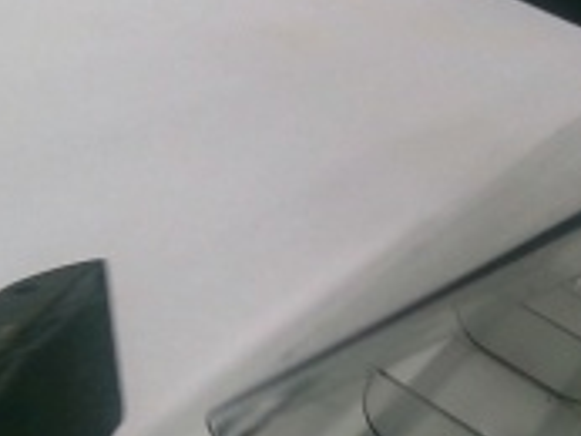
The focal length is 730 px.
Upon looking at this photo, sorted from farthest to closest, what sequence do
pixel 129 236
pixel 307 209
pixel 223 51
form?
pixel 223 51, pixel 307 209, pixel 129 236

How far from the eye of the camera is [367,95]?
39.4 cm

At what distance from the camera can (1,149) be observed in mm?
299

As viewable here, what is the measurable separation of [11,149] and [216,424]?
0.158 m

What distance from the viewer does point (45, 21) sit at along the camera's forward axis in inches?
15.71

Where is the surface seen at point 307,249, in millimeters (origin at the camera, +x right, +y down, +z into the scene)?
(7, 12, 276)

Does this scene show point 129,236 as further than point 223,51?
No

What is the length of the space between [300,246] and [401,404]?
8.1 cm

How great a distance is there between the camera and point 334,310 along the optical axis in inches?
9.82

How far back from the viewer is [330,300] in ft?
0.833

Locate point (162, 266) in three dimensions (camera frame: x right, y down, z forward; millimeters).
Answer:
(-43, 17, 255)

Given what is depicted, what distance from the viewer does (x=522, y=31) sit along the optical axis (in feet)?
1.740

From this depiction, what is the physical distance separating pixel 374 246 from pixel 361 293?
3.0 centimetres

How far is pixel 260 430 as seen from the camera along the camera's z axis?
200mm

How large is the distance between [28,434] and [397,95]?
13.72 inches

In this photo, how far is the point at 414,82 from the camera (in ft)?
1.382

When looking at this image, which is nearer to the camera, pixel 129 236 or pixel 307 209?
pixel 129 236

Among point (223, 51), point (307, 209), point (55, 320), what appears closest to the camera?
point (55, 320)

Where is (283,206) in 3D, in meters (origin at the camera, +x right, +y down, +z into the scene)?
(-0.002, -0.004, 0.297)

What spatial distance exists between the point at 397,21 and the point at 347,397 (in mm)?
336

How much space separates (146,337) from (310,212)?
0.094 metres

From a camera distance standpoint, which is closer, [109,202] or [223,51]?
[109,202]

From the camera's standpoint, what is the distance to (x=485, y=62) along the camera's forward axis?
1.530 ft
